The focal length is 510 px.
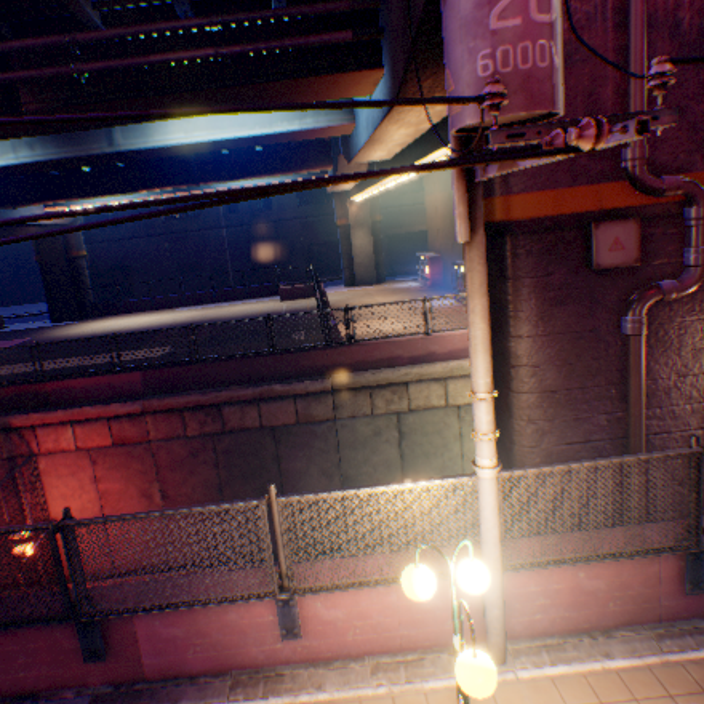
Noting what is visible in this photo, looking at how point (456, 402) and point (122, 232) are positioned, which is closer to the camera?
point (456, 402)

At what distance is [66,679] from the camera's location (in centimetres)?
596

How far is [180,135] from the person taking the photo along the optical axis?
48.0 feet

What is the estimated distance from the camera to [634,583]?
6.33 m

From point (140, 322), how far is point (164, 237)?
16.9 metres

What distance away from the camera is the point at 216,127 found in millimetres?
14671

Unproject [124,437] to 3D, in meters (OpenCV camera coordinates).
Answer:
(-7.44, 2.73, 16.19)

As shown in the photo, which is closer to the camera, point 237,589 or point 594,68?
point 237,589

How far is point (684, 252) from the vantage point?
6825 mm

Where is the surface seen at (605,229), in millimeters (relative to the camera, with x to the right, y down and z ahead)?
(3145, -1564, 6644)

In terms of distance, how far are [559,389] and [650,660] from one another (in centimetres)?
311

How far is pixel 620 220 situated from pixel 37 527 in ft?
25.2

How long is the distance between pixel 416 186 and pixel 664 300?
43.5 metres

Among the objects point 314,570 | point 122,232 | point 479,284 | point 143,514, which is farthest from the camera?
point 122,232

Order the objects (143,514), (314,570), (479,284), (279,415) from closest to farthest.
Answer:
(479,284), (143,514), (314,570), (279,415)

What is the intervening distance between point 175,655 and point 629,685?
491 centimetres

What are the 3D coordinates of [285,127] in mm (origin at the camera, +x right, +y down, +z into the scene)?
(-2036, -6793, 14883)

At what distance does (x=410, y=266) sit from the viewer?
49.9 meters

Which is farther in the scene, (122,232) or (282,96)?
(122,232)

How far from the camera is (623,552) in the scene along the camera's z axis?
19.7 feet

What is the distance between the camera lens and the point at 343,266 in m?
37.4

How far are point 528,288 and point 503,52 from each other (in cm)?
392

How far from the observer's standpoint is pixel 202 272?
154ft
